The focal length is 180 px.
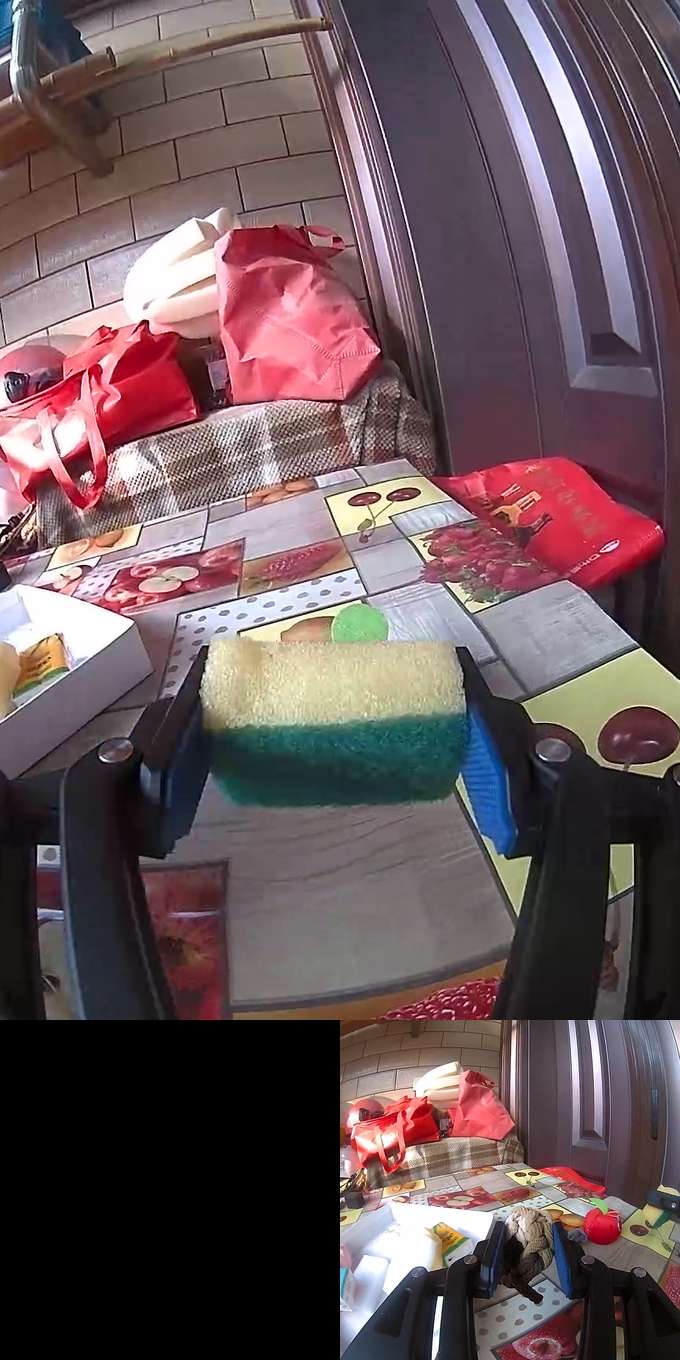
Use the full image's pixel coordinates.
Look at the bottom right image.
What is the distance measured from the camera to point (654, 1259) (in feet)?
0.600

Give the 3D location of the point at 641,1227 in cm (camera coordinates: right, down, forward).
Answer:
(25.0, 7.4, 26.3)

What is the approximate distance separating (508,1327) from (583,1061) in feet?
3.050

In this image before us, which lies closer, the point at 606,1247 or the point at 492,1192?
the point at 606,1247

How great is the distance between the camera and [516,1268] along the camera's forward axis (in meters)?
0.103

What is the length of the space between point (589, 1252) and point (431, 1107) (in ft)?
2.671

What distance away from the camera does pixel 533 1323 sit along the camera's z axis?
139mm

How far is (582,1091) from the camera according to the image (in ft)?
2.192

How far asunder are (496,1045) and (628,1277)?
4.390 feet

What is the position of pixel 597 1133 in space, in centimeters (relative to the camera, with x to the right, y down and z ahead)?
(36.8, -24.1, 65.3)

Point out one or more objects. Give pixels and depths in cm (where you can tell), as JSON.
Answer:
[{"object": "sponge", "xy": [654, 1213], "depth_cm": 14.1}, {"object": "white box", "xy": [444, 1215], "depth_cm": 29.6}, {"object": "tissue pack", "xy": [451, 1241], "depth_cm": 22.8}, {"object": "red apple plush", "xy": [603, 1228], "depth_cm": 23.3}, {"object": "grey-purple rope knot", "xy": [577, 1235]}]

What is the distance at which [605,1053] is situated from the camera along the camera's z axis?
19.12 inches

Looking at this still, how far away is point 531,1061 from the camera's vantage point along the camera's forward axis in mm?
690

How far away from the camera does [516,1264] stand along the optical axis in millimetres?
105

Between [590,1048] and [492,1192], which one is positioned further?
[590,1048]

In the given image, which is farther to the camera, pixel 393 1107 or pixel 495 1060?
pixel 495 1060

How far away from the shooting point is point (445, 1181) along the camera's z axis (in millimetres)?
551

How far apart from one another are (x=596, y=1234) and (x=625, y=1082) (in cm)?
57.5
